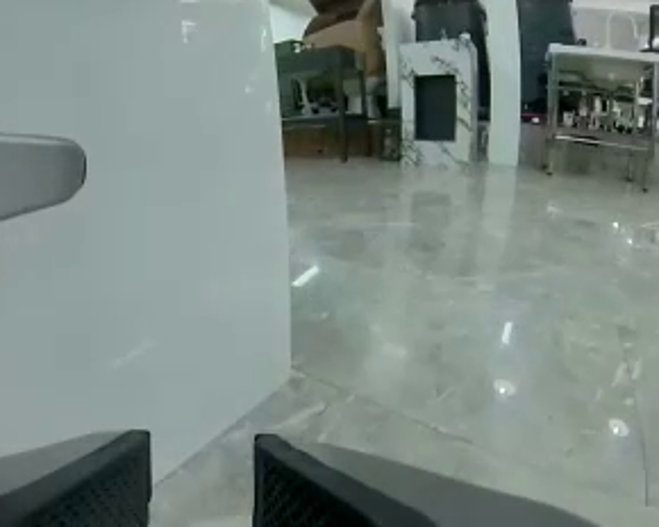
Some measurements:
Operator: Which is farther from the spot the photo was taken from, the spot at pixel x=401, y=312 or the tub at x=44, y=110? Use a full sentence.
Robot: Of the two, the spot at pixel x=401, y=312 and the tub at x=44, y=110, the farther is the spot at pixel x=401, y=312.
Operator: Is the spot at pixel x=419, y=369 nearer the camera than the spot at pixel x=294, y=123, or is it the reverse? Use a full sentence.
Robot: Of the spot at pixel x=294, y=123 and the spot at pixel x=419, y=369, the one nearer the lens is the spot at pixel x=419, y=369.
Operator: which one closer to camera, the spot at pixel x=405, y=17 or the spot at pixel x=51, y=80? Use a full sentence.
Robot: Of the two, the spot at pixel x=405, y=17 and the spot at pixel x=51, y=80, the one nearest the camera is the spot at pixel x=51, y=80.
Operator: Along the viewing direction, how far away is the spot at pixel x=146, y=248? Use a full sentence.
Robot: In this image, the depth of the spot at pixel x=146, y=248 is roughly 23.2 cm.
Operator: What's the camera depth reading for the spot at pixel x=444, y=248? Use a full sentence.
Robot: The spot at pixel x=444, y=248 has a depth from the camera of 97.1 cm.
